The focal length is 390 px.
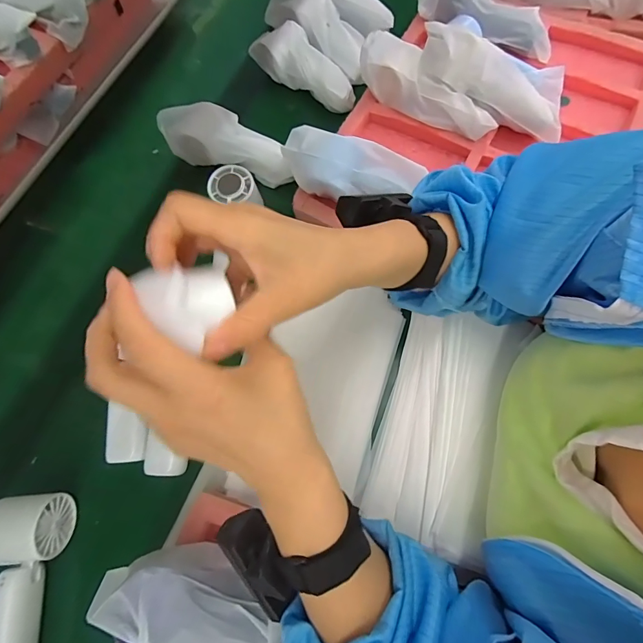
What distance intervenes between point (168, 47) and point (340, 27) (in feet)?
1.060

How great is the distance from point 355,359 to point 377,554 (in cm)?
17.7

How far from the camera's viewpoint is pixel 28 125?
0.526 m

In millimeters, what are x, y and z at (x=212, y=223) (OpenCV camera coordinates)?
(-60, -55, 219)

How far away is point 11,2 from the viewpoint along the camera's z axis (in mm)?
469

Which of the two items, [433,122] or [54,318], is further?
[54,318]

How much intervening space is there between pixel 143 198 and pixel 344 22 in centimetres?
40.3

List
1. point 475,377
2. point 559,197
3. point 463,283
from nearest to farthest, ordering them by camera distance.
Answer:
point 559,197 → point 463,283 → point 475,377

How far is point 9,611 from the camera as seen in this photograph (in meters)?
0.357

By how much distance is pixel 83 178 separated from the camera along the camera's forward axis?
1.896ft

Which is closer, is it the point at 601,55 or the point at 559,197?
the point at 559,197

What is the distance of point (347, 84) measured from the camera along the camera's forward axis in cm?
50.1

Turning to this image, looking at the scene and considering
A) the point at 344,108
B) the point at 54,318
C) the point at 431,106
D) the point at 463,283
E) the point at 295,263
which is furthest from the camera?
the point at 54,318

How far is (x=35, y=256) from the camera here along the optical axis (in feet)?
1.883

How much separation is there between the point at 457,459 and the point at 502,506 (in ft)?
0.272

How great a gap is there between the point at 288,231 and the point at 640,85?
1.763 ft

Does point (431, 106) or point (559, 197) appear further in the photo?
point (431, 106)

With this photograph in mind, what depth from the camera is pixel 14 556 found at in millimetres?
370

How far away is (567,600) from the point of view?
0.208m

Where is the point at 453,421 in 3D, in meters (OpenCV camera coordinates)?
(0.130, 0.097, 0.382)

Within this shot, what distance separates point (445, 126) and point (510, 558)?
1.459ft

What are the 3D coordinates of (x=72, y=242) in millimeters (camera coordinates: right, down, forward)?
(-371, -120, 602)

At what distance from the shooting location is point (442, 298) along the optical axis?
0.316 metres
